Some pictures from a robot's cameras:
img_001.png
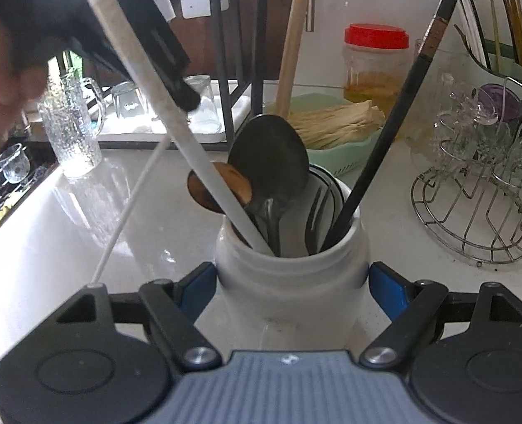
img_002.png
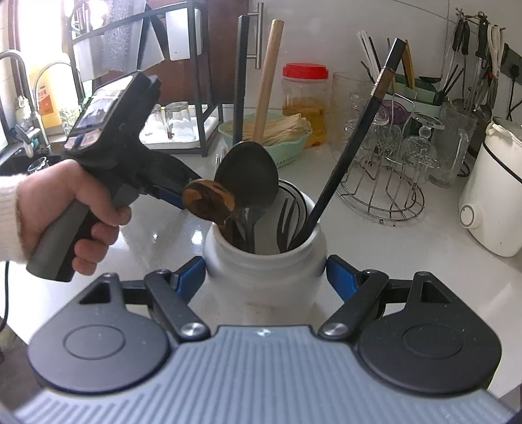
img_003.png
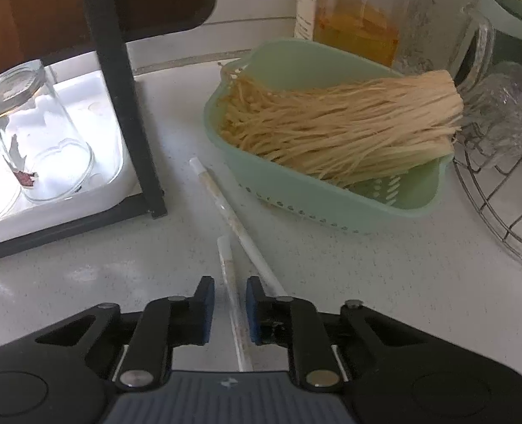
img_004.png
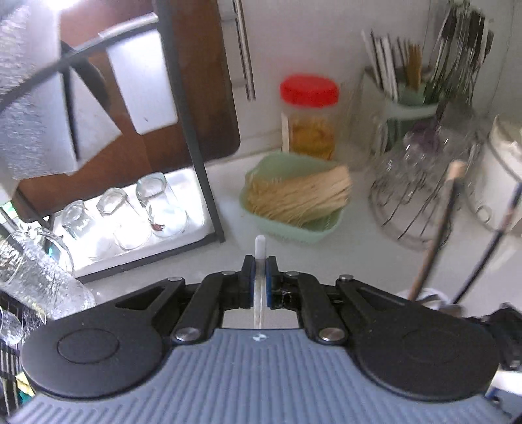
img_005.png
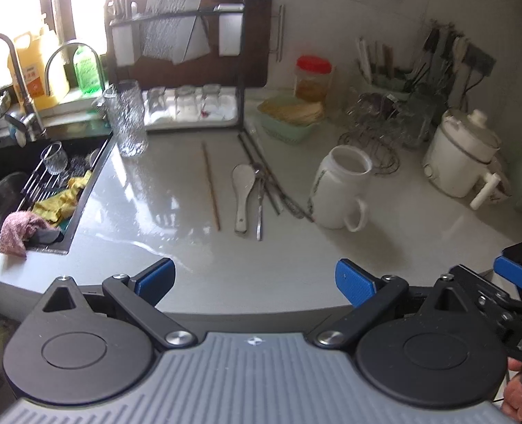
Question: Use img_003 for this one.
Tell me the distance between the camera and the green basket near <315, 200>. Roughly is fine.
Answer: 0.16 meters

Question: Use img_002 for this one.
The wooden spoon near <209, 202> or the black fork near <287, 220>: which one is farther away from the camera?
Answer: the black fork

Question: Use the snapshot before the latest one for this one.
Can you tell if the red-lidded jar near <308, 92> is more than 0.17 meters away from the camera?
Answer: yes

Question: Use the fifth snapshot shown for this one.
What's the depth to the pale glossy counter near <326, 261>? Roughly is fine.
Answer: 0.42 meters

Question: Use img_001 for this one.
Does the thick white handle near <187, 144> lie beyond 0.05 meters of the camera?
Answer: yes

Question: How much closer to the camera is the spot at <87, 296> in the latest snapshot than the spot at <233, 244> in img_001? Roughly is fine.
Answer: 0.04 meters

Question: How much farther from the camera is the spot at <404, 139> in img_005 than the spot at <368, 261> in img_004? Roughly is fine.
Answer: 0.25 meters

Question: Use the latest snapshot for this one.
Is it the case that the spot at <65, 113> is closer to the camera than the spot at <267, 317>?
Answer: no

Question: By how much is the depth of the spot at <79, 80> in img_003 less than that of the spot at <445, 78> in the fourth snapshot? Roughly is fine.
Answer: 0.16 meters

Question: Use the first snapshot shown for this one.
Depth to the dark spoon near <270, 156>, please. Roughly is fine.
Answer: 0.11 meters

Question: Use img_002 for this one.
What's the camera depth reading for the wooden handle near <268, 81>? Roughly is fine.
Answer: 0.14 meters

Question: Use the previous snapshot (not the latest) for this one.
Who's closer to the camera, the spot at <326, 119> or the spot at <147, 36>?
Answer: the spot at <147, 36>

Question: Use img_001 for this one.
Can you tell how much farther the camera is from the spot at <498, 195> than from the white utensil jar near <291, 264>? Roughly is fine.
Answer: 0.20 meters

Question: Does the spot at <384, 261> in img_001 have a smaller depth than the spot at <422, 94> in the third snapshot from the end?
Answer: no

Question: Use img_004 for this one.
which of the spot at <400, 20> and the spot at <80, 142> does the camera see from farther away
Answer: the spot at <400, 20>

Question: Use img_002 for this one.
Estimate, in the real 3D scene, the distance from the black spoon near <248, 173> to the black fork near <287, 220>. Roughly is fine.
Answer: 0.04 meters

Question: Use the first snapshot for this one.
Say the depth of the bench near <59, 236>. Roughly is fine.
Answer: 0.34 meters

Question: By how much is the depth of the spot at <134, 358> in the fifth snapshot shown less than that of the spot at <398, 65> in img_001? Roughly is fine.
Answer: 0.31 meters

